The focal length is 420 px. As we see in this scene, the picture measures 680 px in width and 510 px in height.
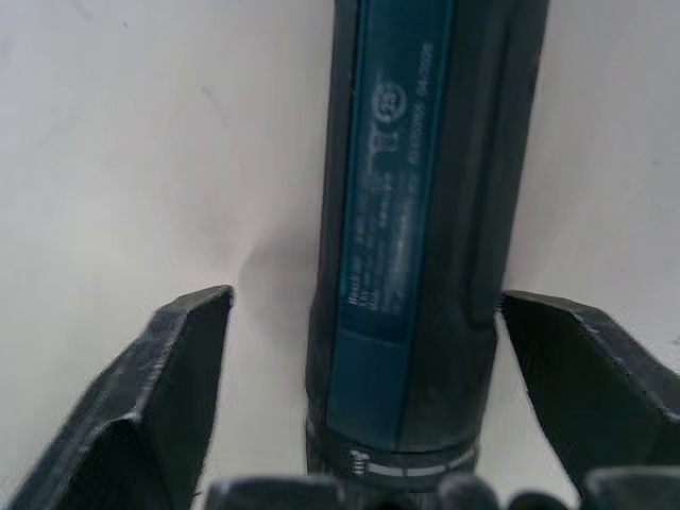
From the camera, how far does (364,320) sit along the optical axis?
0.076 m

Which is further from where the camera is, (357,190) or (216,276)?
(216,276)

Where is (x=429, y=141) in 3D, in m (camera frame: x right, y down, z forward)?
(0.013, -0.017, 0.065)

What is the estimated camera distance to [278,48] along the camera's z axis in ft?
0.285

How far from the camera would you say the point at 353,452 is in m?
0.083

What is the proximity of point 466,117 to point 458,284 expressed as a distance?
2.8 centimetres

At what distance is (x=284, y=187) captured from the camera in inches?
3.77

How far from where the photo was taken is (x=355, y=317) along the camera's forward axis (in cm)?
7.6

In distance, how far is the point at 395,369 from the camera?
7.7 centimetres

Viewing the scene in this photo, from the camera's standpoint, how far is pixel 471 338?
7.8 centimetres

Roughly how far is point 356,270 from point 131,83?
6.9cm

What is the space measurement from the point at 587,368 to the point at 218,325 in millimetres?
73

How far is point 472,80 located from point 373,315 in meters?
0.042

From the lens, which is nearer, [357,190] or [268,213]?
[357,190]

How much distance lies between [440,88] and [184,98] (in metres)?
0.060

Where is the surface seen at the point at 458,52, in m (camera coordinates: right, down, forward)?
(0.017, -0.030, 0.062)

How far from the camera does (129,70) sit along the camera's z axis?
94 millimetres

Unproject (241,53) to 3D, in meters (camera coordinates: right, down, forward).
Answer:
(-0.022, -0.042, 0.089)

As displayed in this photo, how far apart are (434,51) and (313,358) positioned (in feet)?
0.197

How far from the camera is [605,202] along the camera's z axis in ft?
0.285

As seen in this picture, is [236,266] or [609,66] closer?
[609,66]
